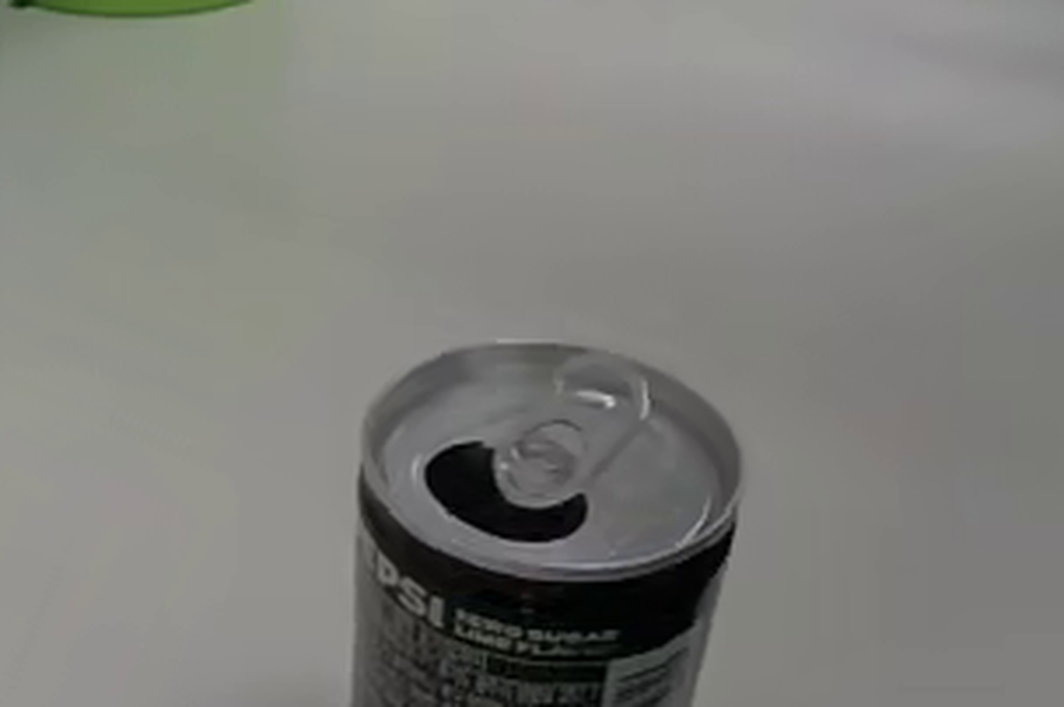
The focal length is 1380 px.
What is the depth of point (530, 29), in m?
0.61
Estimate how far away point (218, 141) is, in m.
0.51
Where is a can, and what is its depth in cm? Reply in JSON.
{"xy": [540, 680], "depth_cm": 17.8}
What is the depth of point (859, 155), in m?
0.51
